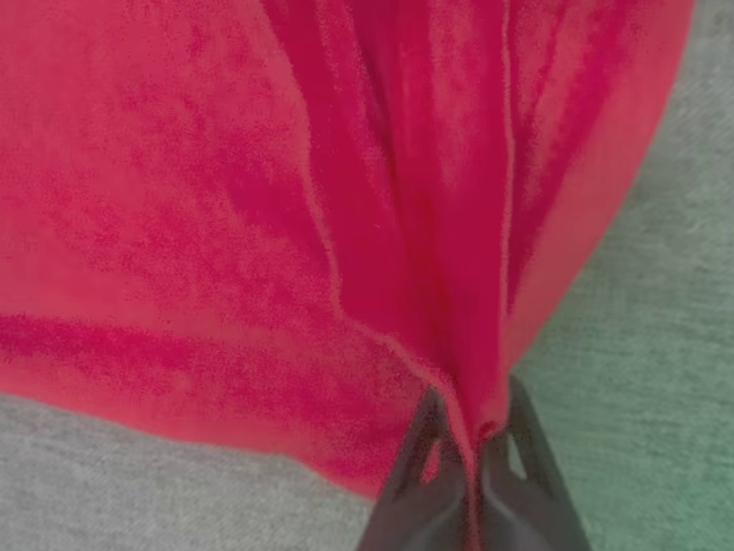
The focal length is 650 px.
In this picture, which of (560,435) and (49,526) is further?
(49,526)

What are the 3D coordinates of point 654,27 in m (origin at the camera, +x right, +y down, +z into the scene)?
(0.041, -0.035, 0.088)

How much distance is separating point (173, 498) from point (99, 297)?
0.133 ft

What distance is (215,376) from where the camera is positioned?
0.120 m

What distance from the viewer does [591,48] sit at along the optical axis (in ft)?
0.298

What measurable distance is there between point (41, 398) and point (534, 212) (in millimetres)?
102

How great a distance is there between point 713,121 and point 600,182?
19 millimetres

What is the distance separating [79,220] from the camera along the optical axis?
12.4 cm

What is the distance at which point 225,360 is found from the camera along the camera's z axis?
11.9 cm

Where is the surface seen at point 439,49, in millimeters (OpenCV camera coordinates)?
(11, -34, 96)

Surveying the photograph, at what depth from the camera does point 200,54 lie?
112 mm

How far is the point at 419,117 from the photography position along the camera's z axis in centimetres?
9.9

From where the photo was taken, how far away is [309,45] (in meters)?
0.103

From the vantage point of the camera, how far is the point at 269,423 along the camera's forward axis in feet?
0.382

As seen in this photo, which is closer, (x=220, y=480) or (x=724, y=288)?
(x=724, y=288)

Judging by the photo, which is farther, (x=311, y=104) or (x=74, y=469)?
(x=74, y=469)

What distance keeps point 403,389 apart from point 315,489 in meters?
0.027

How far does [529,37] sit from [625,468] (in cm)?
6.9

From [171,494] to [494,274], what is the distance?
0.257 feet

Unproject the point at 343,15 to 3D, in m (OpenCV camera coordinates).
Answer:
(-0.003, -0.040, 0.102)

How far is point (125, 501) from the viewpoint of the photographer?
0.135 metres
